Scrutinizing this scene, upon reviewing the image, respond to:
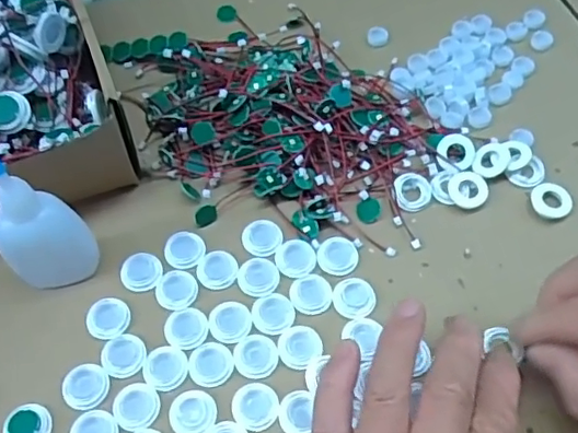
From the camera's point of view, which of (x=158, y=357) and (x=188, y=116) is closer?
(x=158, y=357)

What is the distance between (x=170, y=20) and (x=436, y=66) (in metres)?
0.206

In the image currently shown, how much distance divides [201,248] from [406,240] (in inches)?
4.61

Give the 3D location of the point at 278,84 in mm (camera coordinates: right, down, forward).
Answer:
(-7, -83, 387)

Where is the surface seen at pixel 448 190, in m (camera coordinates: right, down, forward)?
(0.094, -0.015, 0.366)

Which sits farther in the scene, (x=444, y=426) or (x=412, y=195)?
(x=412, y=195)

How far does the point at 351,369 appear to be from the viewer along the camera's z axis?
283 mm

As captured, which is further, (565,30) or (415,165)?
(565,30)

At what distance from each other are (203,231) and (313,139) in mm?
86

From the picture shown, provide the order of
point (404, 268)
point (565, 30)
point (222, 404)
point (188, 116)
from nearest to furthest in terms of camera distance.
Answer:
point (222, 404), point (404, 268), point (188, 116), point (565, 30)

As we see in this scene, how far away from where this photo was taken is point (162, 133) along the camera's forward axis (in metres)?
0.391

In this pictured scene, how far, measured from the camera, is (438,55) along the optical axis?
0.423 meters

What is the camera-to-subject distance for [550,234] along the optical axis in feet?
1.167

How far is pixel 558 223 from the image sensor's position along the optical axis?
0.359m

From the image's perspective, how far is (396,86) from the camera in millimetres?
408

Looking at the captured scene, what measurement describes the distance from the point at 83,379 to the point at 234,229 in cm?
11.6

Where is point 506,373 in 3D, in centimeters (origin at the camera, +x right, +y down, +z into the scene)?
(10.1, 7.3, 28.9)

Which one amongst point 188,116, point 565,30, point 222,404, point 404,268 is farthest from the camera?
point 565,30

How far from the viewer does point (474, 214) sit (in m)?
0.362

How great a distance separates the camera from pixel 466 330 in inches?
11.89

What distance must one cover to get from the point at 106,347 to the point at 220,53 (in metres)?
0.212

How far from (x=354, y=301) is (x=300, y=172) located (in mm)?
82

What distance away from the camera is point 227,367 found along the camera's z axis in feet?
1.031
